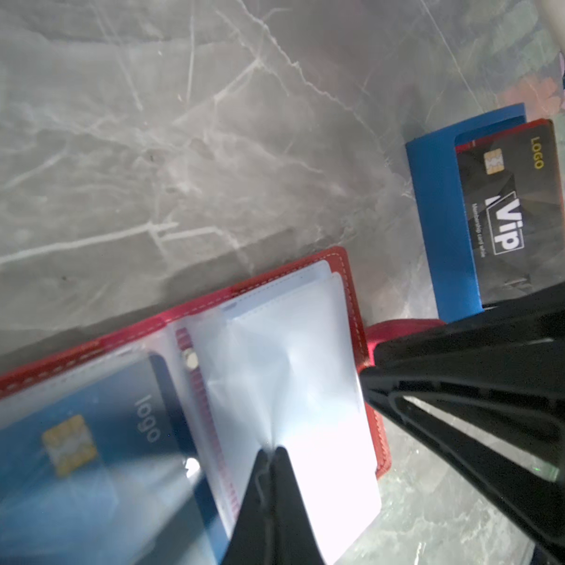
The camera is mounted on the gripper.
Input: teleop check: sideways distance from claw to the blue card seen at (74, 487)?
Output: 5.1 cm left
